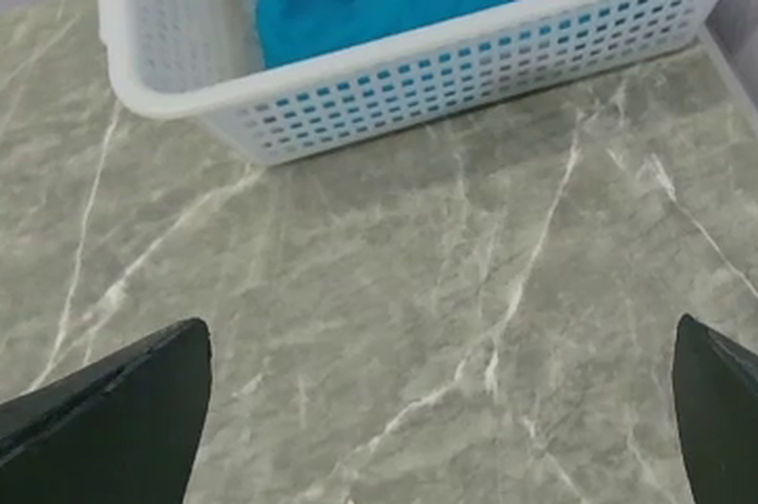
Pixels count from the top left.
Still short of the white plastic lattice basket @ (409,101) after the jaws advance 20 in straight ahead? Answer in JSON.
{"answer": false}
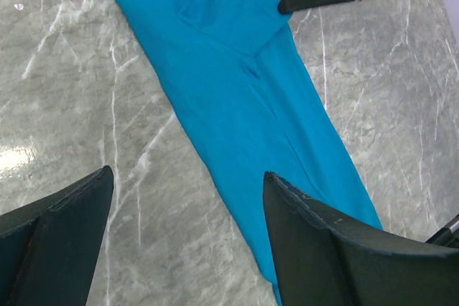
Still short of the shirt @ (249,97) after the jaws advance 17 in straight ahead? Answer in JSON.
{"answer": false}
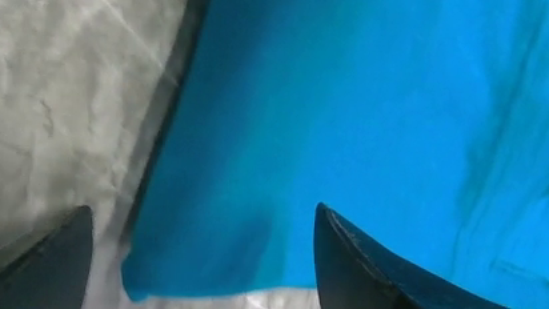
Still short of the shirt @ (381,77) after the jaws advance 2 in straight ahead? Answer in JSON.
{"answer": true}
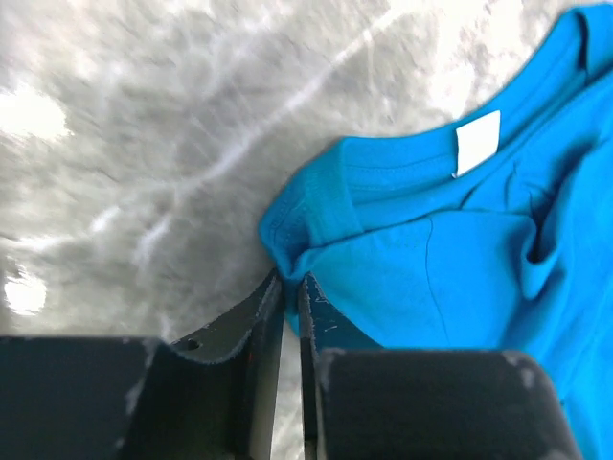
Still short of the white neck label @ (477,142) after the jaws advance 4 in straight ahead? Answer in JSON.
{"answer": false}
